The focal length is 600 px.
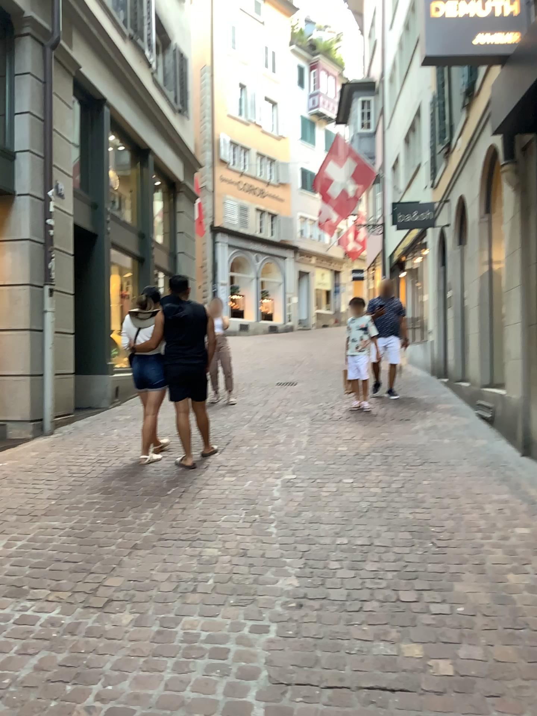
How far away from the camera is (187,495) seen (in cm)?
421

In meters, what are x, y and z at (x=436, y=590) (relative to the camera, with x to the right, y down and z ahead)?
(0.77, 1.10, 2.72)

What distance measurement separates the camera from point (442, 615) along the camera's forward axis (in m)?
2.50

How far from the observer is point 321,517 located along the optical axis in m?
3.69

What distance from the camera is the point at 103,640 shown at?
237cm

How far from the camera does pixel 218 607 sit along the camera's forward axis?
261 centimetres

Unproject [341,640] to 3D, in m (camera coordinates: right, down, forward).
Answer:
(0.29, 1.14, 2.34)

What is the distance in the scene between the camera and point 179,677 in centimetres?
213

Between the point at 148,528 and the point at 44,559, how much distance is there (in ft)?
2.04

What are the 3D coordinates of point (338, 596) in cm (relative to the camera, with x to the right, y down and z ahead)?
(32, 111, 269)

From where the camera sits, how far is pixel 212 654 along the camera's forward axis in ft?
7.43

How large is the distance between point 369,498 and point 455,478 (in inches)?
31.4

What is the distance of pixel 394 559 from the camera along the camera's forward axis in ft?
10.0

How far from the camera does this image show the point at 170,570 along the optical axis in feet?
9.78

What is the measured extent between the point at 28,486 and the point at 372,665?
10.2 ft
